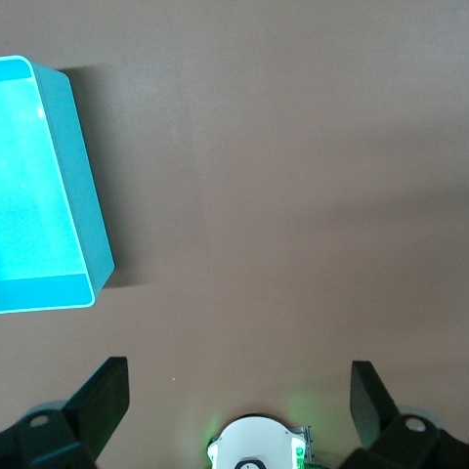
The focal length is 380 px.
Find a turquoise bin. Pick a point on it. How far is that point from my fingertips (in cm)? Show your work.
Where the fingertips would meet: pixel (240, 381), depth ≈ 16.4 cm
Turquoise bin: pixel (29, 249), depth ≈ 60.6 cm
Forward = object depth − fingertip depth = 60.6 − 16.4 = 44.2 cm
Right of the fingertips ≈ -36.7 cm
Down from the fingertips ≈ -4.5 cm
Total distance = √(forward² + right² + down²) = √(44.2² + (-36.7)² + (-4.5)²) = 57.6 cm
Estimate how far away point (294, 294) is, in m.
0.624
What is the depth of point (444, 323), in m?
0.638
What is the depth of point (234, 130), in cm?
53.9
